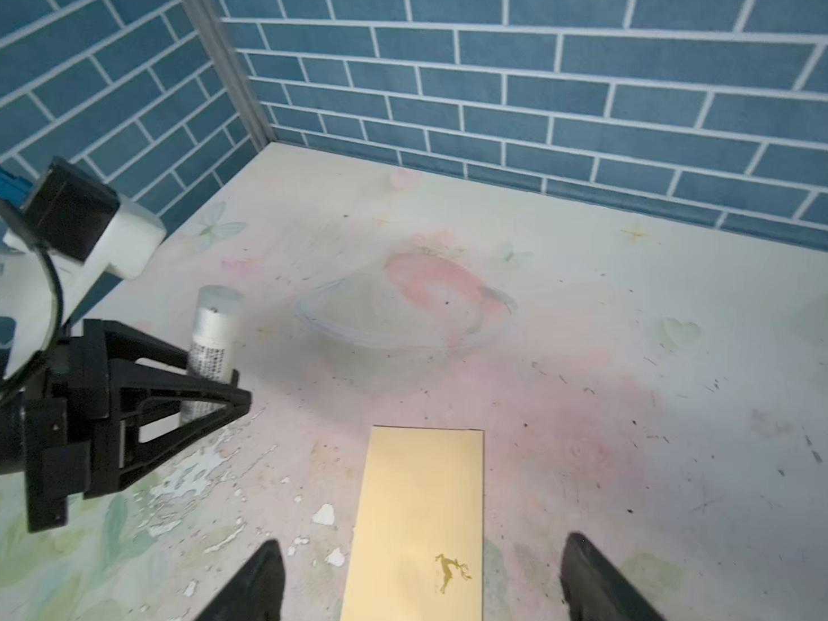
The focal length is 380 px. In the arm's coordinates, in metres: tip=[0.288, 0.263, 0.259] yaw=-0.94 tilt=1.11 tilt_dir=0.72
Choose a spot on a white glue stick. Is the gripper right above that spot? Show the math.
White glue stick: pixel (218, 313)
Going straight down, the gripper lands at: (473, 613)
Error right in the picture: about -0.122 m
Error up in the picture: about 0.126 m
Picture right, in the arm's axes = (cos(yaw), sin(yaw)) = (cos(-0.94), sin(-0.94)) = (0.590, -0.808)
Picture up, in the arm's axes = (-sin(yaw), cos(yaw)) = (0.808, 0.590)
Move = error right * picture right + error up * picture up = -0.122 * (0.590, -0.808) + 0.126 * (0.808, 0.590) = (0.030, 0.173) m
Goal = tip + move = (0.288, 0.263) + (0.030, 0.173) = (0.318, 0.436) m
Distance to move = sqrt(0.030^2 + 0.173^2) = 0.176 m
Lined up (within 0.02 m)? 0.176 >= 0.02, so no
